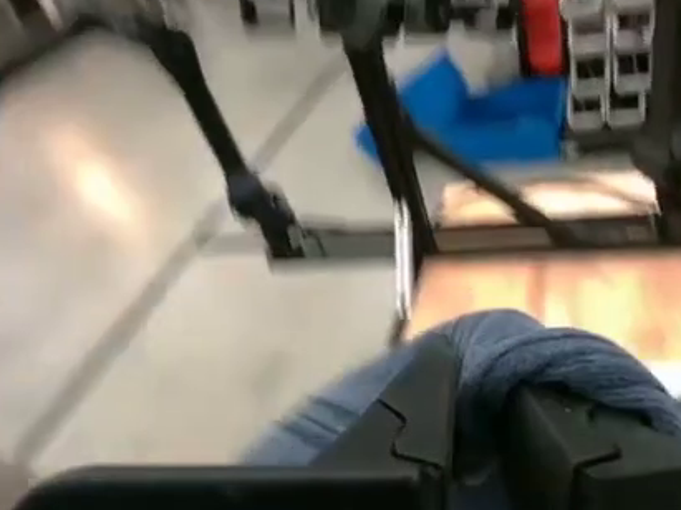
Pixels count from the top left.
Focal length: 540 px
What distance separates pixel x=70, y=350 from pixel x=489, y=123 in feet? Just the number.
7.1
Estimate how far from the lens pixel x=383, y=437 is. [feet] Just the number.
0.2
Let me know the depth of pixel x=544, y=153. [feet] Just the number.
7.6
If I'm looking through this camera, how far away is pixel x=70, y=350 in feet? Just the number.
8.1
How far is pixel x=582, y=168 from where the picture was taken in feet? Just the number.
7.3
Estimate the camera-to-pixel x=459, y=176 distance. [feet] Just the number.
2.3
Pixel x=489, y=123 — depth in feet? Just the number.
8.5
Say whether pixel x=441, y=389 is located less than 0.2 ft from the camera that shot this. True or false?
False.
